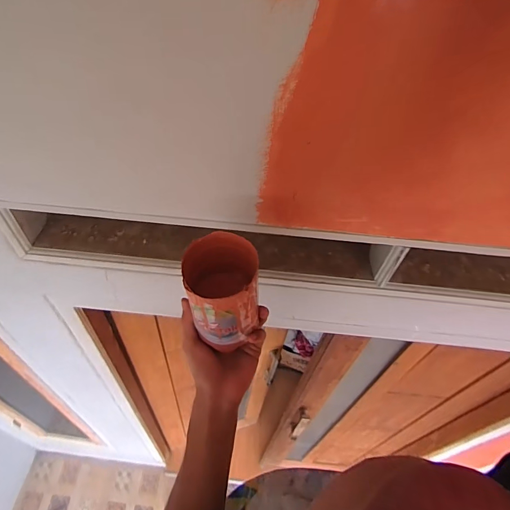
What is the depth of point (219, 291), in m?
0.361
